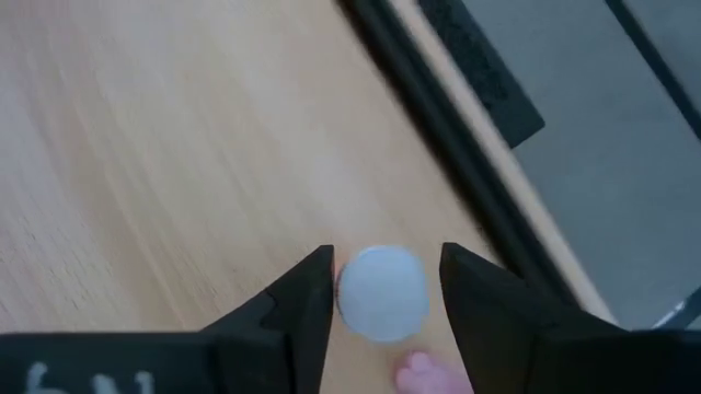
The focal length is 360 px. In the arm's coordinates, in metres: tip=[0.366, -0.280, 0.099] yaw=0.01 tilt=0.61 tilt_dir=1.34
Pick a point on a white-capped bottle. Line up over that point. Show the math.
White-capped bottle: pixel (381, 294)
Where the gripper would land: (387, 259)
Offset right in the image ≈ -0.004 m
Offset up in the image ≈ -0.011 m
Image right, in the arm's axes = (cos(yaw), sin(yaw)) = (cos(0.01), sin(0.01)) = (1.000, 0.010)
Image up, in the arm's axes = (-sin(yaw), cos(yaw)) = (-0.010, 1.000)
Move = offset right * image right + offset up * image up = -0.004 * (1.000, 0.010) + (-0.011) * (-0.010, 1.000) = (-0.004, -0.011) m
Goal = tip + move = (0.366, -0.280) + (-0.004, -0.011) = (0.362, -0.291) m
Length of the move = sqrt((-0.004)^2 + (-0.011)^2) = 0.012 m
Lined up already (within 0.02 m)? 0.012 < 0.02, so yes
